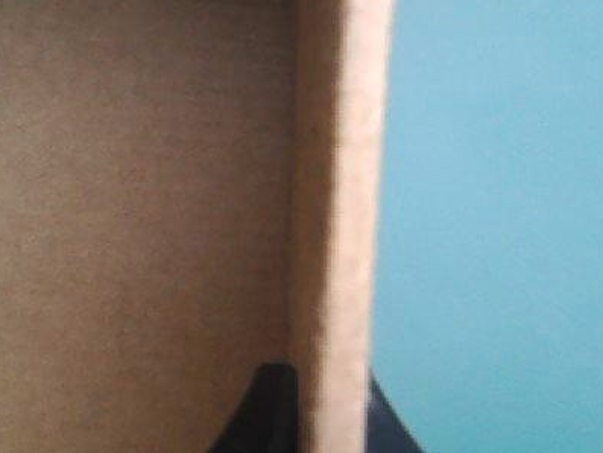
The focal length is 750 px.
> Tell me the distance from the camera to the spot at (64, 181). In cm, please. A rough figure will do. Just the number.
16
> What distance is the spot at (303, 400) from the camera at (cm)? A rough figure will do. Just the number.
9
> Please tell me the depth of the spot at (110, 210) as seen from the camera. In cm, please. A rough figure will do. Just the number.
16
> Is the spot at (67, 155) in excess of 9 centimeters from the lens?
yep
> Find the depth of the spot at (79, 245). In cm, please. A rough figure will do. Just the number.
16
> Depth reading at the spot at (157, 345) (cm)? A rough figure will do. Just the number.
16
